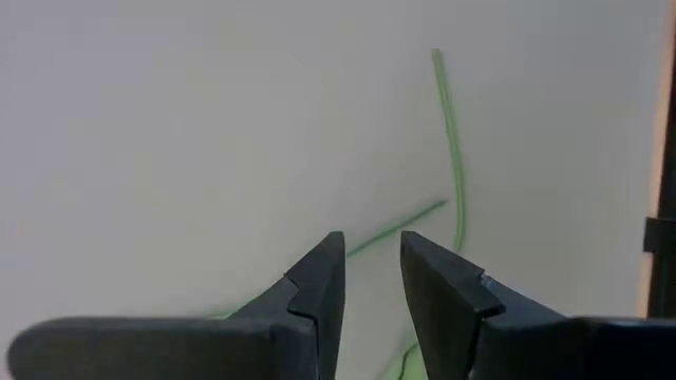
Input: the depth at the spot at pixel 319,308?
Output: 6.2 centimetres
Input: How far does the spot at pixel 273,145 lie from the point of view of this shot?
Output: 24.7 centimetres
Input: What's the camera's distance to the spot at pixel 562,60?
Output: 23.6 centimetres
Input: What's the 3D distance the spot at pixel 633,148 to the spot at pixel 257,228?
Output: 26.9 centimetres
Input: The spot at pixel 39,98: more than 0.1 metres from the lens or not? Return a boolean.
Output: true
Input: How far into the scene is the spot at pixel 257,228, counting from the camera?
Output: 24.8 centimetres
